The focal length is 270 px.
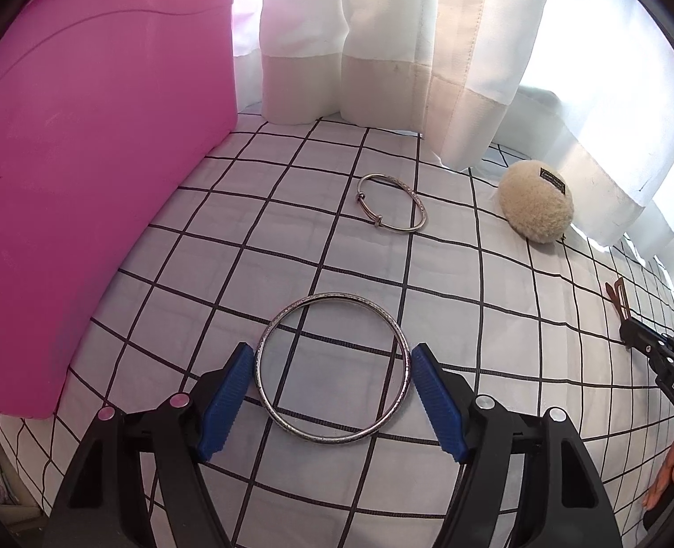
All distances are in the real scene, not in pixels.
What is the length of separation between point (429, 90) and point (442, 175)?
74 millimetres

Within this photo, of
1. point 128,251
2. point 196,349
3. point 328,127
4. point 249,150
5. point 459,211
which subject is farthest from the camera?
point 328,127

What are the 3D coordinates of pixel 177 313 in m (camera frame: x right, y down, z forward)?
(-0.087, 0.022, 0.131)

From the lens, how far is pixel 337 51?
0.560ft

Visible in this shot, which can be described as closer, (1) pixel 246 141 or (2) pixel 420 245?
(2) pixel 420 245

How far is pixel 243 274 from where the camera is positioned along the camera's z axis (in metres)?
0.145

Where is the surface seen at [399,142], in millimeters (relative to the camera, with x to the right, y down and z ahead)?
(55, -116, 217)

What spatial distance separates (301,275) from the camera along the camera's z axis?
0.481 ft

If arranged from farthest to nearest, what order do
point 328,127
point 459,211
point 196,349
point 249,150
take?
point 328,127
point 249,150
point 459,211
point 196,349

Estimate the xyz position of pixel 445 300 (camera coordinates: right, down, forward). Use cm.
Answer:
(6.0, 1.4, 14.3)

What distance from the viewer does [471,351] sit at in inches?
5.07

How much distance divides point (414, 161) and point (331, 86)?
0.332ft

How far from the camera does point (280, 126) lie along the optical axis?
0.223 meters

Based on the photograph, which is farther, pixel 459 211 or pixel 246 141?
pixel 246 141

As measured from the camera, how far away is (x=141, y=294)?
134 millimetres

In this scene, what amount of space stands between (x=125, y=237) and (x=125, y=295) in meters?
0.037

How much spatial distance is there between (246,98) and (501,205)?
266mm

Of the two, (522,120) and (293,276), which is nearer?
(293,276)

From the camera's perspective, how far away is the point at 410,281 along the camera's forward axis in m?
0.148

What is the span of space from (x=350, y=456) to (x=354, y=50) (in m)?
0.266

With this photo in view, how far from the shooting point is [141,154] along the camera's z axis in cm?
12.1

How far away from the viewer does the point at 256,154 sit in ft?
0.653

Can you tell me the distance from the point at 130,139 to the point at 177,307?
102 mm
